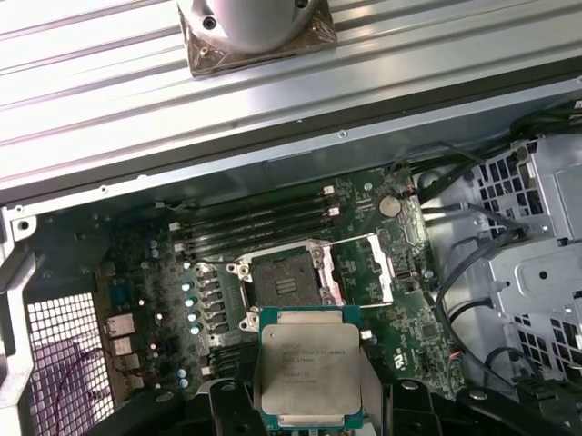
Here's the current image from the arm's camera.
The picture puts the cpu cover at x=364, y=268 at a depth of 34 cm.
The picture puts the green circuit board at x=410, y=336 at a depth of 34 cm.
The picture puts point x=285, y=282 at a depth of 34 cm.
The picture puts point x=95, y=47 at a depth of 39 cm.
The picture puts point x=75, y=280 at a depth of 28 cm.
